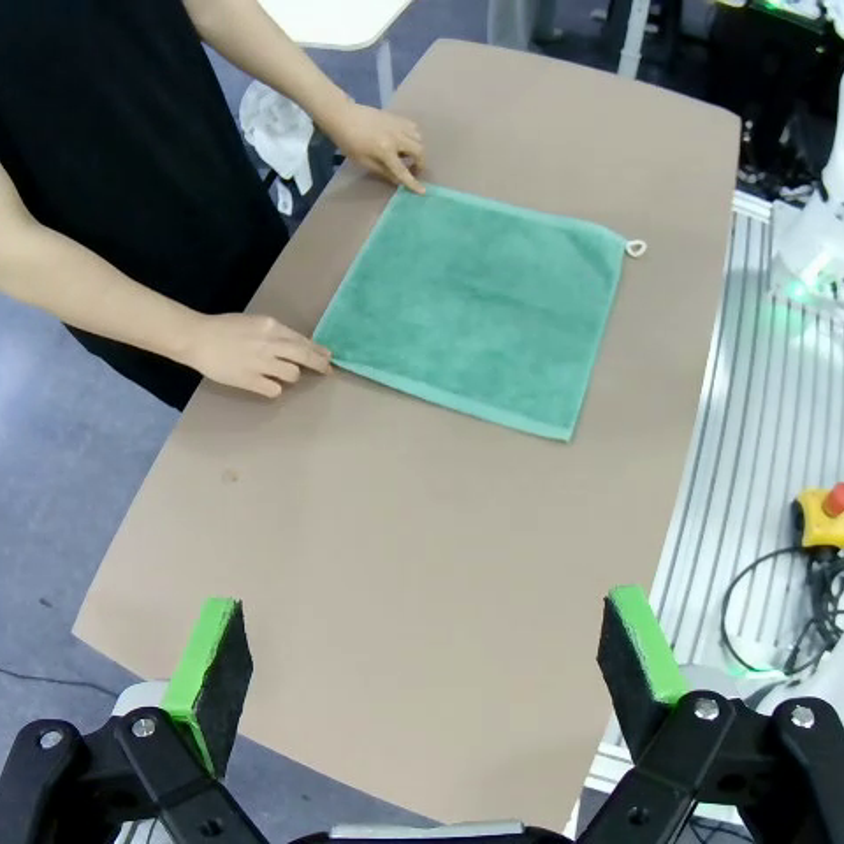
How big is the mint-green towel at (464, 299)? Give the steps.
Physical size ≈ 34.3 cm
Edges: (353, 267), (601, 340)
Size in pixels = sqrt((601 - 353)^2 + (340 - 267)^2) = 259 px
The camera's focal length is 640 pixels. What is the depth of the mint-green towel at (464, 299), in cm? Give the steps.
Depth = focal length * physical size / size in pixels = 640 * 34.3 / 259 = 84.8 cm
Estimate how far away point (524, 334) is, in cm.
79.2
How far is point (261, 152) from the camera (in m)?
1.633
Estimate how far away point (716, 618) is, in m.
0.766
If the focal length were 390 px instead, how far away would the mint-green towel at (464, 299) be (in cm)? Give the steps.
Depth = focal length * physical size / size in pixels = 390 * 34.3 / 259 = 51.6 cm
